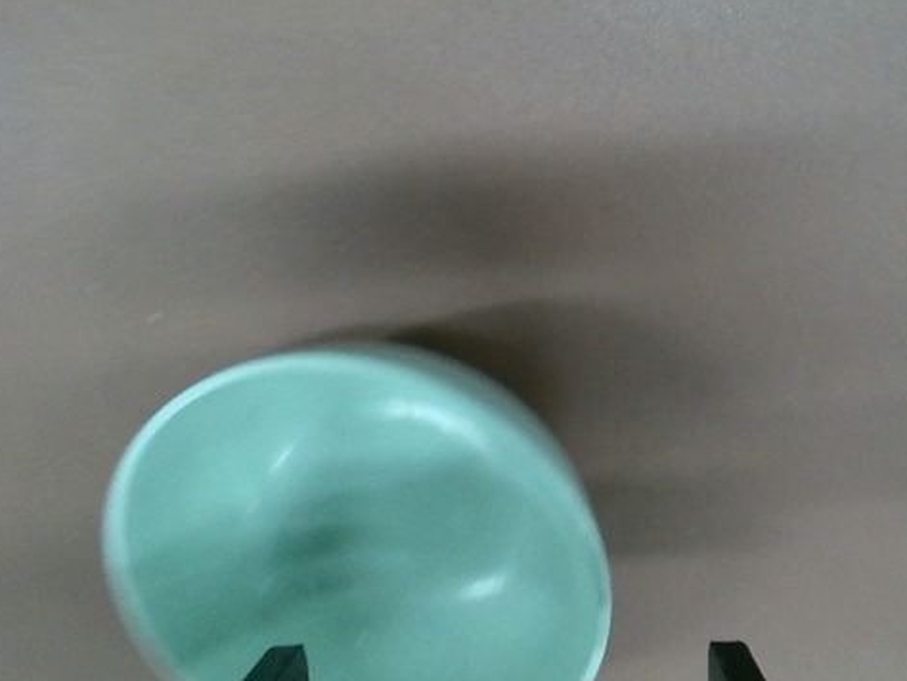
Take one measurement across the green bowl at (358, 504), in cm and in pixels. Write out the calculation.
Actual span ≈ 13.6 cm
Opposite edges: (113, 592), (601, 545)
Span in the image = √((601 - 113)² + (592 - 545)²) = 490 px
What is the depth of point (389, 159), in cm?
19.7
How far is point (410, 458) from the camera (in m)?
0.23
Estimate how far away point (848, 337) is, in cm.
20.4
